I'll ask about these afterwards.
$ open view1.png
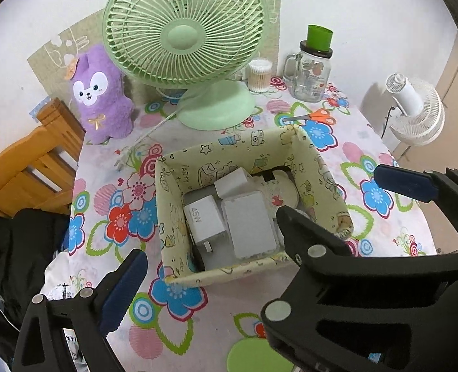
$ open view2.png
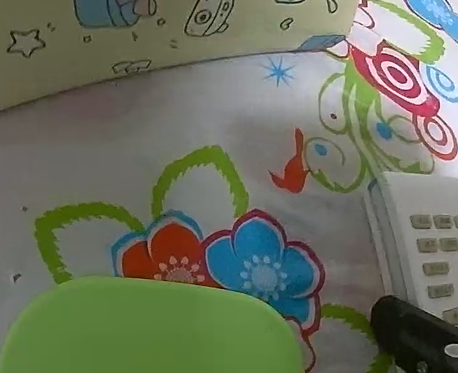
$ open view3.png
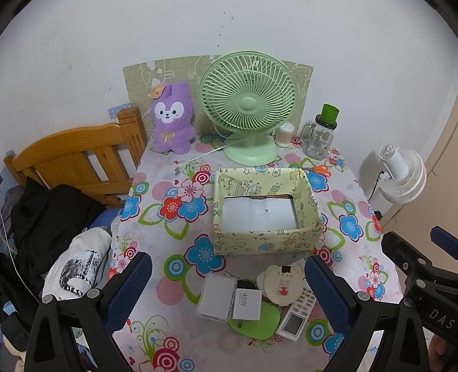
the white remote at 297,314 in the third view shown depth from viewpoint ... 26.6 centimeters.
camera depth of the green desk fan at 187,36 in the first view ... 17.6 centimeters.
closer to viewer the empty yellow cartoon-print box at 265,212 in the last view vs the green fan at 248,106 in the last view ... The green fan.
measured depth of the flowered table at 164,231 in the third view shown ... 39.7 centimeters.
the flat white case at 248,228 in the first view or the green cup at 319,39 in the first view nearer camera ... The flat white case.
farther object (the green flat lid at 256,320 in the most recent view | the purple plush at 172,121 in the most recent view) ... The purple plush.
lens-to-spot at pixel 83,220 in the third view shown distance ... 63.9 centimeters.
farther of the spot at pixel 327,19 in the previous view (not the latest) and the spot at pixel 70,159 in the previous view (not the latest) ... The spot at pixel 327,19 in the previous view (not the latest).
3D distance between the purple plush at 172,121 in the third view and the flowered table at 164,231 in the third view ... 31.4 centimeters.
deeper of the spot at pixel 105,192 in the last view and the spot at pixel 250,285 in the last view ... The spot at pixel 105,192 in the last view.
